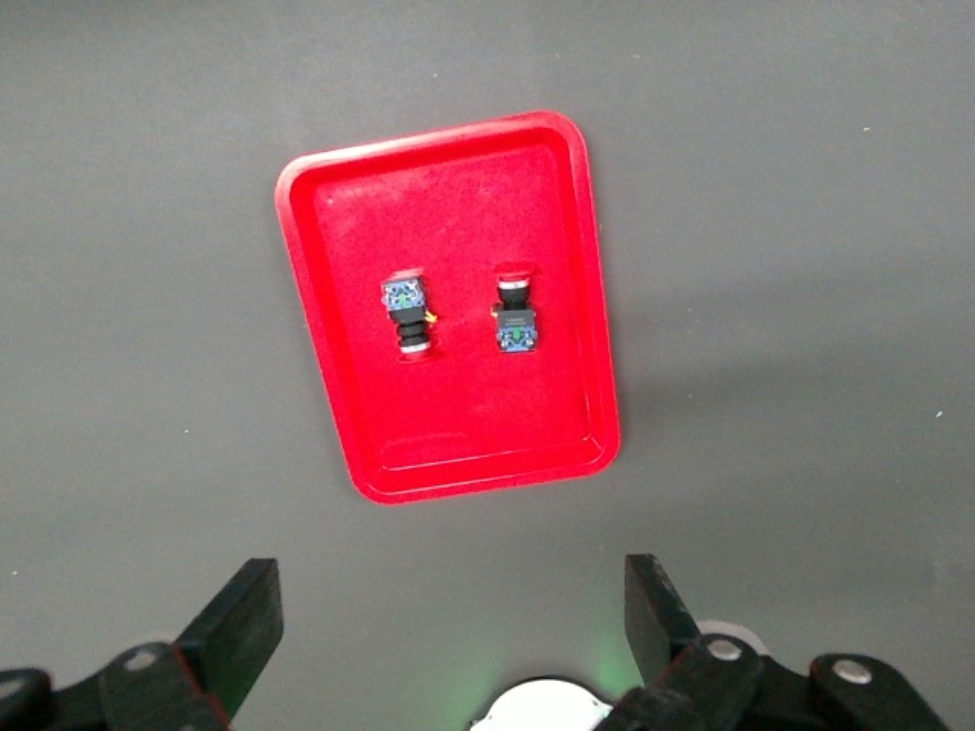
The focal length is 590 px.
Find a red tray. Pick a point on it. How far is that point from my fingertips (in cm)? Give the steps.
Where the fingertips would meet: pixel (455, 595), depth ≈ 16.4 cm
Red tray: pixel (459, 201), depth ≈ 52.2 cm
Ahead = object depth - fingertip depth = 52.2 - 16.4 = 35.8 cm
Right of the fingertips ≈ -1.9 cm
Down from the fingertips ≈ -21.3 cm
Total distance = sqrt(ahead^2 + right^2 + down^2) = sqrt(35.8^2 + (-1.9)^2 + (-21.3)^2) = 41.7 cm
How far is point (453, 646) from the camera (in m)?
0.676
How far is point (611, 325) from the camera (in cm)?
55.7
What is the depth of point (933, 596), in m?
0.649
